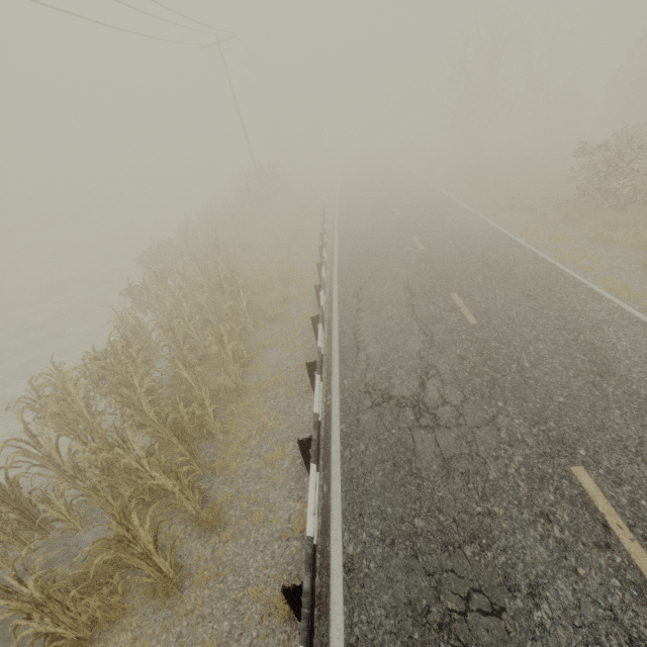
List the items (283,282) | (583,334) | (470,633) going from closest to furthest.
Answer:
1. (470,633)
2. (583,334)
3. (283,282)

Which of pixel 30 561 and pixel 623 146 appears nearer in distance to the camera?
pixel 30 561

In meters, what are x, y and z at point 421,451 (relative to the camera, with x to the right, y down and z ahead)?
(1.67, 2.19, 5.55)

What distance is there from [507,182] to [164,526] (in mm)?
24329

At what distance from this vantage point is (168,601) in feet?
15.0

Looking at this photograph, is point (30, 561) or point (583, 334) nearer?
point (30, 561)

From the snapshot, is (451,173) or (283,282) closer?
(283,282)

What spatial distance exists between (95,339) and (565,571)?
15.6 m

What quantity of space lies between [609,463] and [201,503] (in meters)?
6.54

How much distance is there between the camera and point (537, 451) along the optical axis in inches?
202

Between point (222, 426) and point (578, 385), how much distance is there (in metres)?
6.97

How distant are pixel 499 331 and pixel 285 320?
6.32m

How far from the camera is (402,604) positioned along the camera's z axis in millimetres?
3896

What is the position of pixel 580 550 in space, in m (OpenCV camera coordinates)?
(3.15, 2.78, 3.96)

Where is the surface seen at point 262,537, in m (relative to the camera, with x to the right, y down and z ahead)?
(-0.96, 3.34, 5.06)

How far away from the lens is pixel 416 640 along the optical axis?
11.8ft

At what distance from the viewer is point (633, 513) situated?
4.19 m

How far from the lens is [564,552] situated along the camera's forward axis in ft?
13.1

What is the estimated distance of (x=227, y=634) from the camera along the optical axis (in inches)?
162

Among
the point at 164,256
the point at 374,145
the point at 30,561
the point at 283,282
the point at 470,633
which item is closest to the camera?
the point at 470,633

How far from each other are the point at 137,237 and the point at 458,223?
2897 cm

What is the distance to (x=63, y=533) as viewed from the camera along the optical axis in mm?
5617

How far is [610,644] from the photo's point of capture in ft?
10.8
